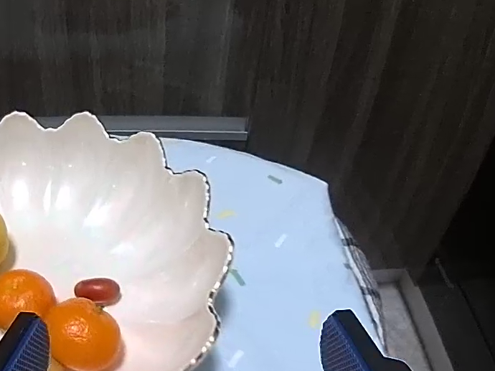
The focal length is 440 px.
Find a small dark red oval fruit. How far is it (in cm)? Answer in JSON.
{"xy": [104, 291], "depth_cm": 28.9}
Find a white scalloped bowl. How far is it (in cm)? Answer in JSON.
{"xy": [88, 204], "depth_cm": 34.6}
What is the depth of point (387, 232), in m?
0.752
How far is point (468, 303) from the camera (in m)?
0.629
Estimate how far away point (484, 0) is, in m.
0.456
